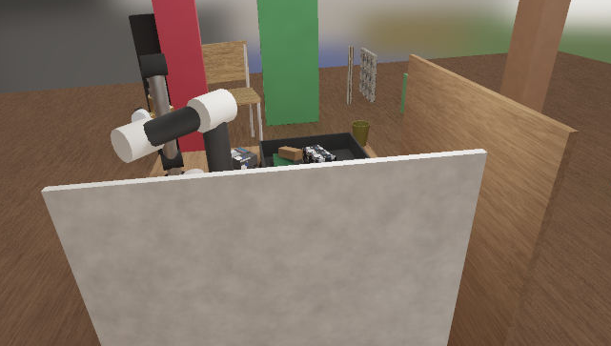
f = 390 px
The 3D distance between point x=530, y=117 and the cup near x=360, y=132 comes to 0.7 m.
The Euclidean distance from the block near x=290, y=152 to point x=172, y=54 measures 1.4 m.
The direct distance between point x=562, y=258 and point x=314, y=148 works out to 1.4 m.
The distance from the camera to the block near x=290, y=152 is 1.4 m.
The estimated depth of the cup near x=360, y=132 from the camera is 1.6 m.
